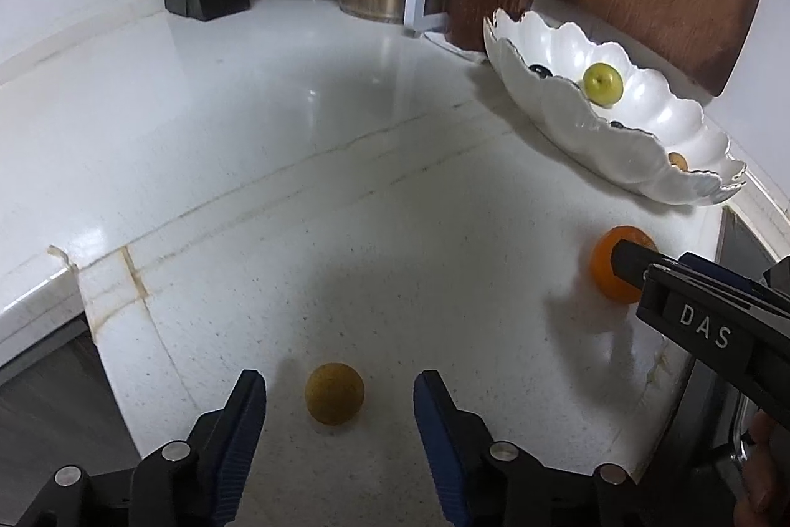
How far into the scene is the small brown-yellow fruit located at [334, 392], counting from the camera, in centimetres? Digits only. 13.2
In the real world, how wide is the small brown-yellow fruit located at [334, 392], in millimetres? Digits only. 22
